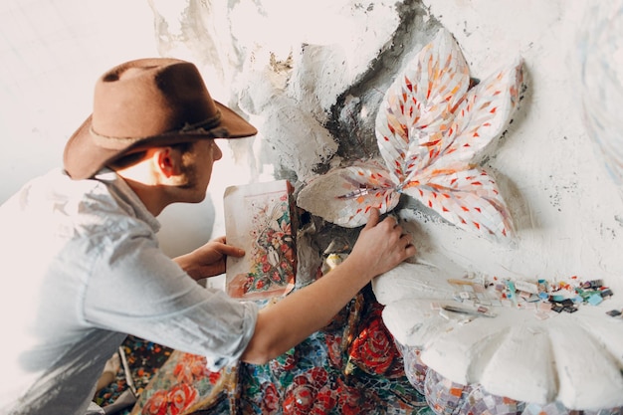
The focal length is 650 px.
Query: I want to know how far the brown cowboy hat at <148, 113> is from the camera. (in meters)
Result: 1.134m
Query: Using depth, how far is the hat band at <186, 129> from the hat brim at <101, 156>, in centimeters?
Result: 16.7cm
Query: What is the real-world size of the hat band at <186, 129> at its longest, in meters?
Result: 0.237m
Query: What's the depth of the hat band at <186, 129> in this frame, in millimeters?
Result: 1158mm
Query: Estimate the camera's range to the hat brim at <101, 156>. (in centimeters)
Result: 118.1cm
